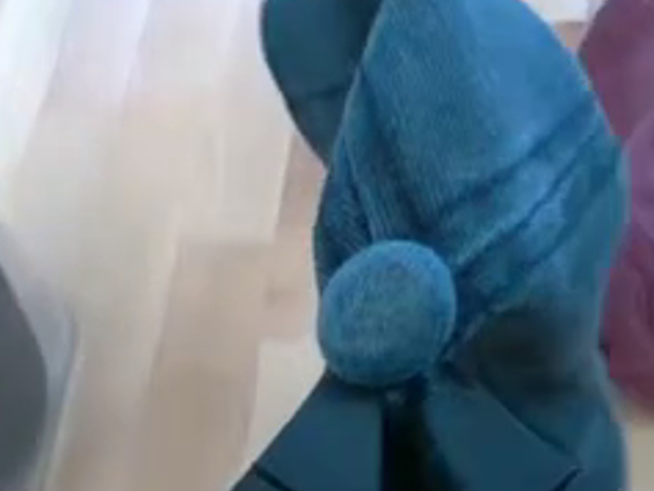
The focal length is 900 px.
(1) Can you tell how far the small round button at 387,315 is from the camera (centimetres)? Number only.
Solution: 10
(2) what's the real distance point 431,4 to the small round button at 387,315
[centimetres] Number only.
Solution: 4
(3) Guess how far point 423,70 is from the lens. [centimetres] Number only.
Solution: 11
